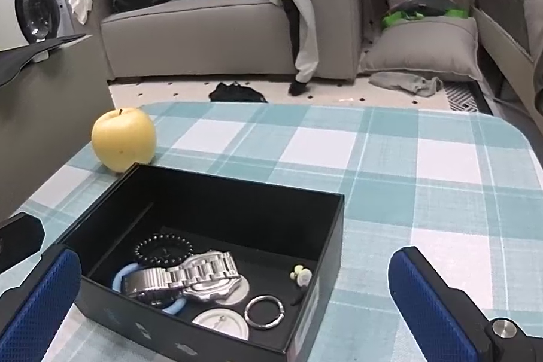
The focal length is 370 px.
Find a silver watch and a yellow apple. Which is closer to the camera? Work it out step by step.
Silver watch: at (207, 276), depth ≈ 25.6 cm
Yellow apple: at (124, 135), depth ≈ 38.7 cm
Comparison: 25.6 < 38.7
Closer to the camera: silver watch
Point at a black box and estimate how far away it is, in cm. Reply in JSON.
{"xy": [273, 230], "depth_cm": 27.1}
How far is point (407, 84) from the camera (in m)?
1.245
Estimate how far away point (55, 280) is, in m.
0.090
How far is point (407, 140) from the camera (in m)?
0.395
